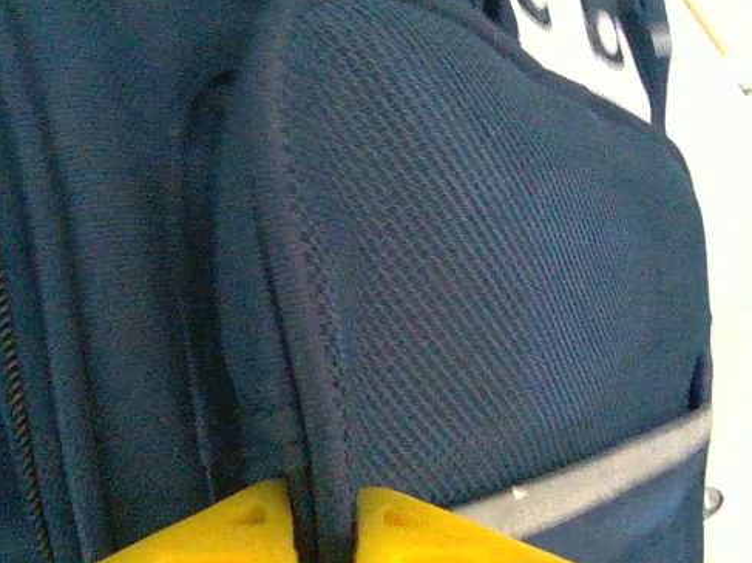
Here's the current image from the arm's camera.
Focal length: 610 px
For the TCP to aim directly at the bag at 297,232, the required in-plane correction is 0.5 centimeters left and 4.0 centimeters up.
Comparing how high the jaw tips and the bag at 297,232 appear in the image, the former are lower.
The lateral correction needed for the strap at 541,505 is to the right.
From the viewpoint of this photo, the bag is 9.3 centimeters away.
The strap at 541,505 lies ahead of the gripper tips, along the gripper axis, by 2.3 centimeters.
